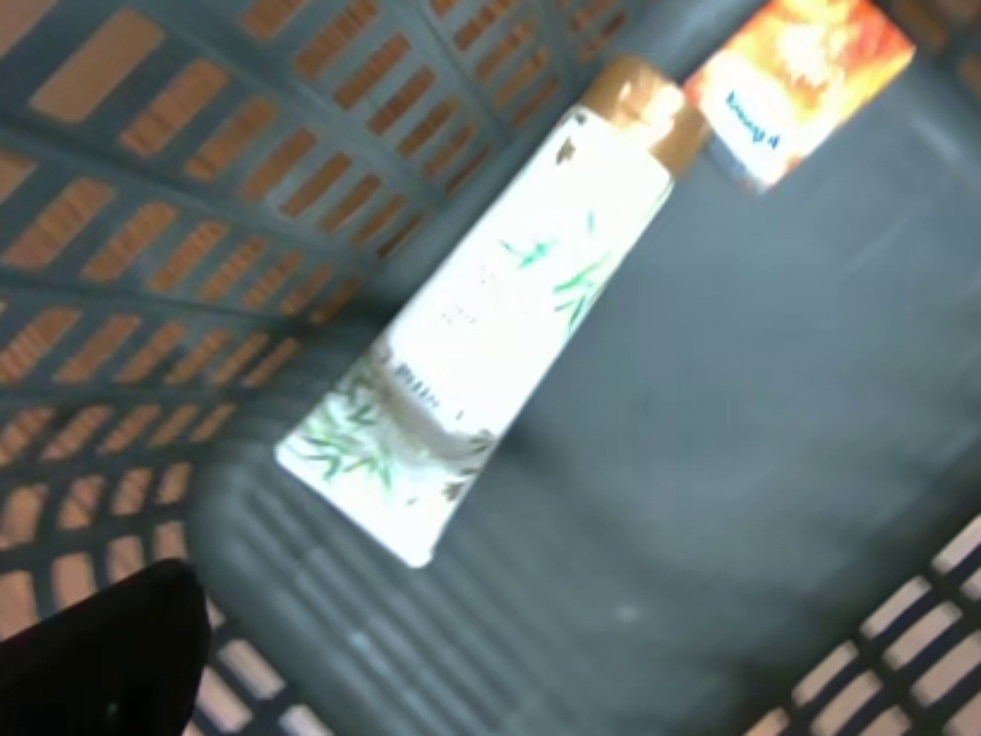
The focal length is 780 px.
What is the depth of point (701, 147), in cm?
31.1
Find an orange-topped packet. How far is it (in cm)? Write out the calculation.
Position in the image: (816, 53)
Endpoints: (722, 141), (870, 2)
Size in the image = √((870 − 722)² + (141 − 2)²) = 203 px
Real size ≈ 7.8 cm
Depth = focal length × real size ÷ size in the image = 780 × 7.8 ÷ 203 = 30.0 cm
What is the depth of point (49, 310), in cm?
20.0
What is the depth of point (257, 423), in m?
0.321
